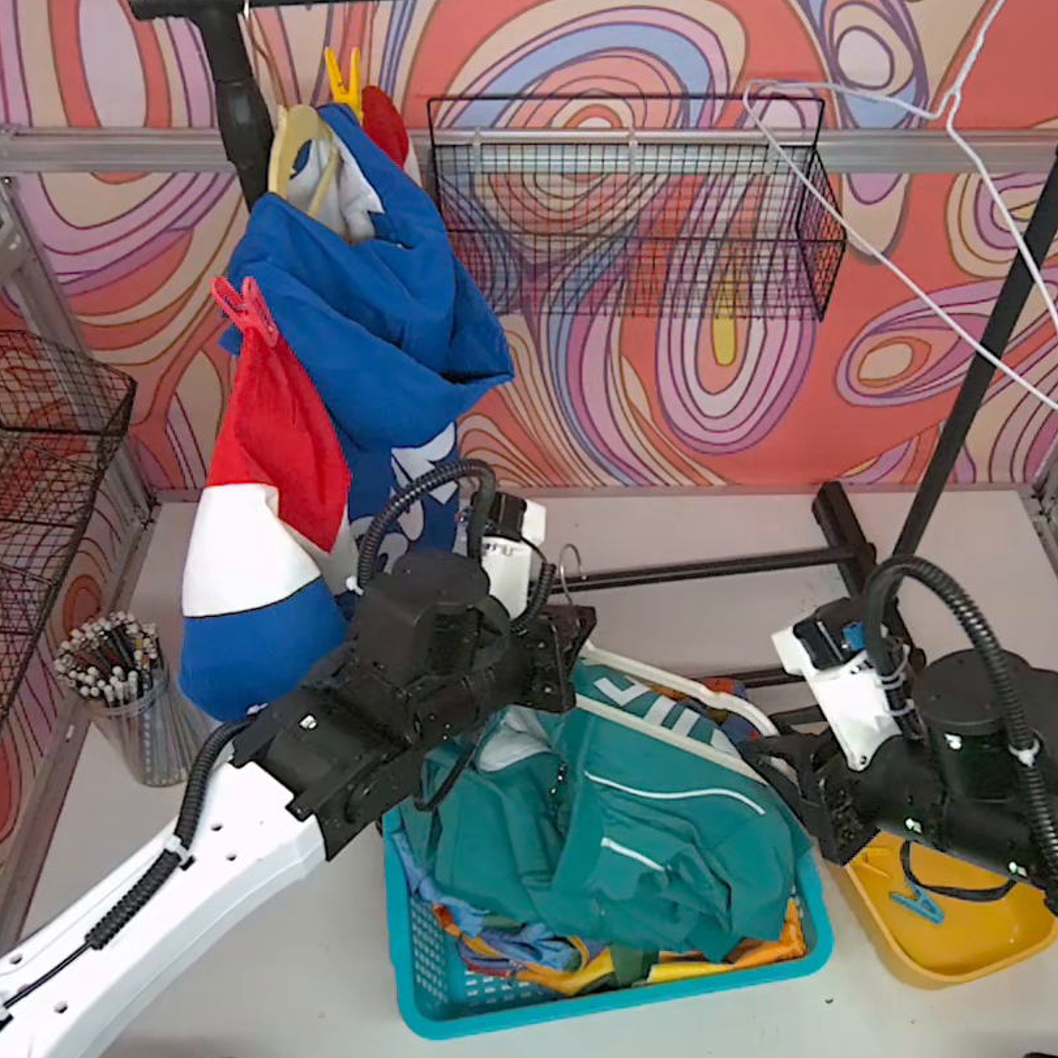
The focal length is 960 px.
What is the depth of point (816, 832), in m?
0.559
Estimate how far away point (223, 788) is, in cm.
49.5
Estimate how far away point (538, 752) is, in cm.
81.3
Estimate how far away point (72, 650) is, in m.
0.856
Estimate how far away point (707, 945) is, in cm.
76.6
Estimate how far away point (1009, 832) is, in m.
0.482
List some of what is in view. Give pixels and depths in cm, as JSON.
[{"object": "clear pencil cup", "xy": [110, 671], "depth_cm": 83.9}]
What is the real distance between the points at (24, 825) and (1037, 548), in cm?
120.2
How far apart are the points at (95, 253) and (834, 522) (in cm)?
87.7
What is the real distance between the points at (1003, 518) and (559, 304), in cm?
63.9
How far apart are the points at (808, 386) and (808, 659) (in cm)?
67.9
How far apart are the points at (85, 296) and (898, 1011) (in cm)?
107.5
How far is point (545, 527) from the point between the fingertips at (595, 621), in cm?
10.4
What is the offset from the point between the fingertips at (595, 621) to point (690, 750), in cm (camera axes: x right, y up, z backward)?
6.8, -9.3, 2.7
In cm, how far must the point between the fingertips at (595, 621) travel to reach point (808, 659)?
20.7
